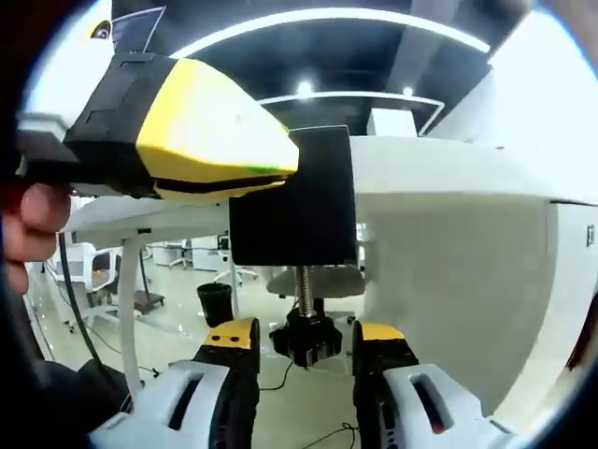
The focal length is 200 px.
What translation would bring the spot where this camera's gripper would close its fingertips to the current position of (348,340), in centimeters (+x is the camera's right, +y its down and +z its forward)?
(22.6, 62.9, 87.9)

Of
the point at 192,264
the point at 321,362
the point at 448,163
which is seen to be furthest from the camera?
the point at 192,264

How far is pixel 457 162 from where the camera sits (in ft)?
0.215

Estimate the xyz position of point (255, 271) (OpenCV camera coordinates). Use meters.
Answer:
(-0.820, 0.731, 2.901)

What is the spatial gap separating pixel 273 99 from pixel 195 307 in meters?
3.123

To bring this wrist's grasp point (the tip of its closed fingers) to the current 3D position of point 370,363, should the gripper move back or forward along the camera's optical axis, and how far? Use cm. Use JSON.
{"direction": "back", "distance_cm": 6.7}

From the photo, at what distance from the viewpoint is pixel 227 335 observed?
7.8 cm

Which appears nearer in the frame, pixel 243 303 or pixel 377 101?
pixel 243 303

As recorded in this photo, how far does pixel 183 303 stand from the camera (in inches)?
60.16

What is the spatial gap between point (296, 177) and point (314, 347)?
0.076 meters

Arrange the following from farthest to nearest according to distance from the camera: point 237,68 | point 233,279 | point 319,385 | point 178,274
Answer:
1. point 178,274
2. point 237,68
3. point 233,279
4. point 319,385

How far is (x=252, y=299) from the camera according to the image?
1789 millimetres

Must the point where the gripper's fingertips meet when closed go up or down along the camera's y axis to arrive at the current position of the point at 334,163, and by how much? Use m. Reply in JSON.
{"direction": "up", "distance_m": 0.077}

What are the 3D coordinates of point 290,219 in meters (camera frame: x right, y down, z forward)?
(-0.007, -0.002, 0.070)

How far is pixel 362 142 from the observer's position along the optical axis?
0.228ft

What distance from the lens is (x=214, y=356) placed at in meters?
0.061

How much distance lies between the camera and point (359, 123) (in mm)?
3577

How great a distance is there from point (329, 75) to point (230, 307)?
312.7 cm

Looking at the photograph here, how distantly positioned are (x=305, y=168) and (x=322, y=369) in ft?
3.362

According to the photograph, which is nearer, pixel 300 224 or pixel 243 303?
pixel 300 224

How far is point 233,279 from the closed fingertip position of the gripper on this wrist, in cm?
118.6

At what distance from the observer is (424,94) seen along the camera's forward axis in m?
2.373

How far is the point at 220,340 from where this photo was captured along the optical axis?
7.4 centimetres

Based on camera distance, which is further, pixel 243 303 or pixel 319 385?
pixel 243 303

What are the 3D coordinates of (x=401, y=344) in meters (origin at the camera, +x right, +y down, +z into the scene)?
(0.041, 0.054, 0.069)

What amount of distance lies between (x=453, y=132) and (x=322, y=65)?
247.7 cm

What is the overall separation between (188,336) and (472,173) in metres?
1.521
